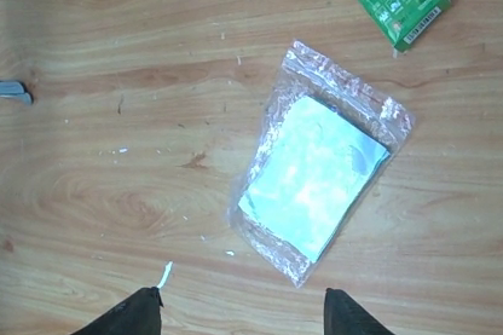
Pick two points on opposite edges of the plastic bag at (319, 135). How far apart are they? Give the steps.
Physical size ≈ 13.3 cm
Opposite edges: (249, 242), (359, 77)
Size in pixels = sqrt((359 - 249)^2 + (242 - 77)^2) = 198 px
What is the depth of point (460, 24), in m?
0.273
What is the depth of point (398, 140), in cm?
29.8
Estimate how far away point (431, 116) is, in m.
0.289
